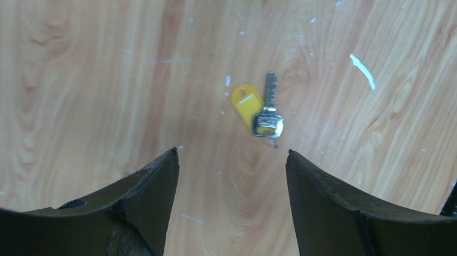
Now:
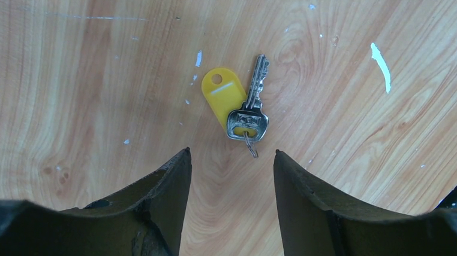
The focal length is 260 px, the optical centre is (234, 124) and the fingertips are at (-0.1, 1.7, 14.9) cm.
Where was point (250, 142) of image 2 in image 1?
[272, 139]
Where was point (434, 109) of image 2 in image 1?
[418, 99]
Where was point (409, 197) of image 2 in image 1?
[421, 181]
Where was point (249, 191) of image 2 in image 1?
[276, 184]
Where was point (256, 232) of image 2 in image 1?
[288, 224]
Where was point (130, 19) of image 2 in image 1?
[182, 60]
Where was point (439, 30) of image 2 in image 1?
[401, 39]
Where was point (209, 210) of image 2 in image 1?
[246, 203]
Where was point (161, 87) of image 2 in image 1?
[204, 103]
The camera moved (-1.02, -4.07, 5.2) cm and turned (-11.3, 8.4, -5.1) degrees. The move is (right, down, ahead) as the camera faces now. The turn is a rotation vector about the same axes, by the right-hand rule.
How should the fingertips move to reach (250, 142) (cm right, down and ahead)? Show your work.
Same point in image 1: (272, 139)
Lens distortion: small
Corrected for the turn = (272, 139) rotated by (11.3, -8.4, 5.1) degrees = (234, 89)
Disparity in y = 89 − 142 = -53 px
Pixels from centre = 89 − 124 = -35 px
Depth = (focal length × move down − pixels from centre × move ahead) / disparity = (260 × (-4.07) − (-35) × 5.2) / (-53) = (-1058.2 − (-182)) / (-53) = -876.2 / (-53) = 16.5 cm
Right of the camera = (x − centre x) × depth / focal length = (250 − 234) × 16.5 / 260 = 1.0 cm
Down from the camera = (y − centre y) × depth / focal length = (142 − 124) × 16.5 / 260 = 1.1 cm
Offset = (right, down, depth) − fingertips = (1.0, 1.1, 16.5) − (-0.1, 1.7, 14.9) = (1.1, -0.6, 1.6) cm
Between the fingers? maybe
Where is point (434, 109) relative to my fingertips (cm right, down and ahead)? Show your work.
Same point in image 1: (418, 99)
Lens distortion: small
Corrected for the turn = (418, 99) rotated by (11.3, -8.4, 5.1) degrees = (374, 64)
Disparity in x = 374 − 434 = -60 px
Pixels from centre = 374 − 234 = 140 px
Depth = (focal length × move right − pixels from centre × move ahead) / disparity = (260 × (-1.02) − 140 × 5.2) / (-60) = (-265.2 − 728) / (-60) = -993.2 / (-60) = 16.6 cm
Right of the camera = (x − centre x) × depth / focal length = (434 − 234) × 16.6 / 260 = 12.8 cm
Down from the camera = (y − centre y) × depth / focal length = (109 − 124) × 16.6 / 260 = -1.0 cm
Offset = (right, down, depth) − fingertips = (12.8, -1.0, 16.6) − (-0.1, 1.7, 14.9) = (12.9, -2.7, 1.7) cm
Between the fingers? no
